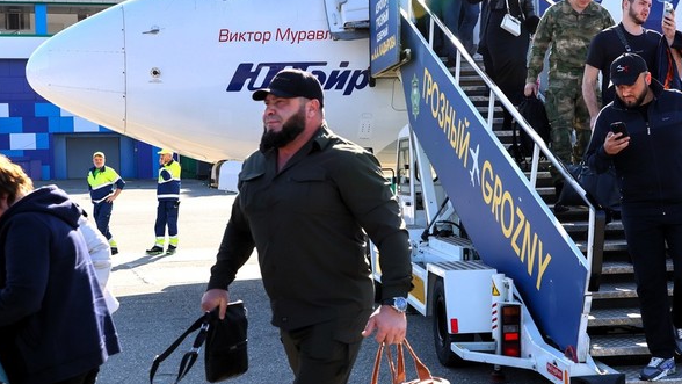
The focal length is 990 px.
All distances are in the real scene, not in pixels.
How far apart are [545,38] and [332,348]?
15.4 feet

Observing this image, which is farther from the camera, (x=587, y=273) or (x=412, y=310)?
(x=412, y=310)

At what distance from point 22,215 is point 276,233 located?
0.88m

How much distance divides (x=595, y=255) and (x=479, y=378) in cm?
138

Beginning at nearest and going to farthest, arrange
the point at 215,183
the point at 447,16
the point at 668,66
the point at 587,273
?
1. the point at 587,273
2. the point at 668,66
3. the point at 447,16
4. the point at 215,183

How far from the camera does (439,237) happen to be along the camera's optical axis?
26.9ft

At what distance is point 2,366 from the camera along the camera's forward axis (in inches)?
134

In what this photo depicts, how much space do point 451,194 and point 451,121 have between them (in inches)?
22.3

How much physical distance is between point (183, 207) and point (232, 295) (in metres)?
15.3

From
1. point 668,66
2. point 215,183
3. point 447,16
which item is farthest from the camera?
point 215,183

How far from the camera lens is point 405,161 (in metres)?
9.86

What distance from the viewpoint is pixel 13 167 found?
3.70 m

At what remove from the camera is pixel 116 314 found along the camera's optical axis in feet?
29.1

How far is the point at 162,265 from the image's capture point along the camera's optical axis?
12748 millimetres

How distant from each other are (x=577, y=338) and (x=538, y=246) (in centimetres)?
69

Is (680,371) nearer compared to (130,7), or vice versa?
(680,371)

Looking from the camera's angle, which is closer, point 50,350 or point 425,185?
point 50,350

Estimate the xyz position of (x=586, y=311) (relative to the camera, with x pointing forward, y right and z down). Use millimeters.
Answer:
(5343, 1328, 647)

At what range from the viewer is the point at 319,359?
11.5 ft

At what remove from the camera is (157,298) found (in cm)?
986

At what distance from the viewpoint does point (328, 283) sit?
3.55 m

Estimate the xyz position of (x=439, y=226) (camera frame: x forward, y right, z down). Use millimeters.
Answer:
(8387, 830, 296)

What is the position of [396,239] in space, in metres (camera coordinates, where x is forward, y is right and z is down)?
(3.50, 0.19, 0.17)
